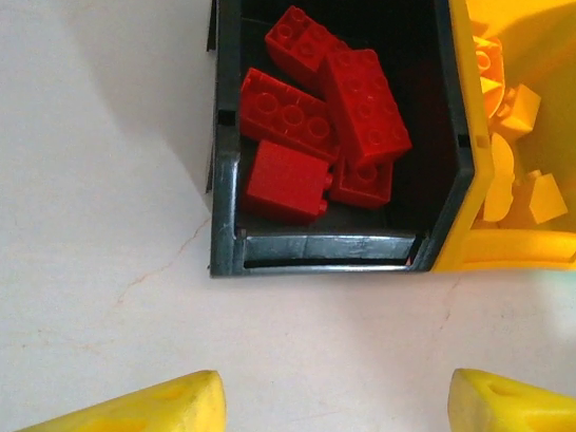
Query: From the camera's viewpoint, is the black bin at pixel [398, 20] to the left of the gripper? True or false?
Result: false
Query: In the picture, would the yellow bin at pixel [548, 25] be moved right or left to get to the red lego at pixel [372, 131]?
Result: left
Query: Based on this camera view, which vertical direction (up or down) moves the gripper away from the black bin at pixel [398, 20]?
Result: down
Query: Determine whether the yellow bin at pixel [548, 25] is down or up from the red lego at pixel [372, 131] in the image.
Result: up
